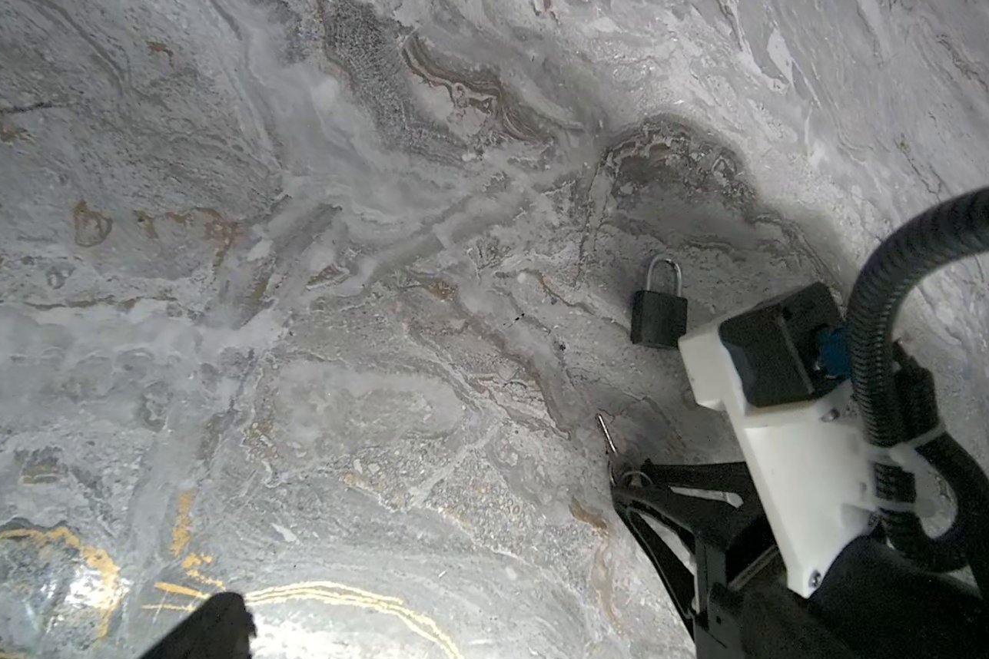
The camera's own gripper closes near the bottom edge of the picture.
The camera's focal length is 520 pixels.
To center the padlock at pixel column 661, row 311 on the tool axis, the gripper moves 3.7 in right and 1.2 in down.
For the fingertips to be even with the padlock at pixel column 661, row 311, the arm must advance 7.8 in.
